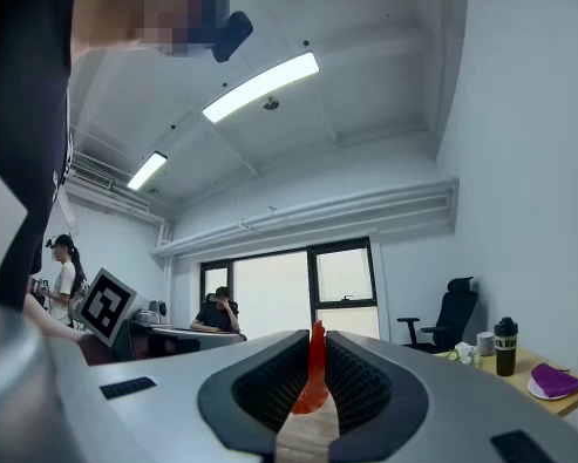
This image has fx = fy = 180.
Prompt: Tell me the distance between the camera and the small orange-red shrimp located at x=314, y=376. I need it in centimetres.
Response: 9 centimeters

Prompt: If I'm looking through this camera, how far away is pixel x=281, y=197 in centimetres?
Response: 275 centimeters

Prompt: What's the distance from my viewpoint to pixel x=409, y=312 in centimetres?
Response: 159 centimeters

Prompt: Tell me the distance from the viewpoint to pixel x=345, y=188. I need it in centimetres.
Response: 228 centimeters

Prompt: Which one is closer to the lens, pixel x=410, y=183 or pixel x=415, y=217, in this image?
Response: Pixel x=410, y=183

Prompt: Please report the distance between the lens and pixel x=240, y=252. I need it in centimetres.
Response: 304 centimeters

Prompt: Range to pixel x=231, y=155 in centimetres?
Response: 296 centimeters

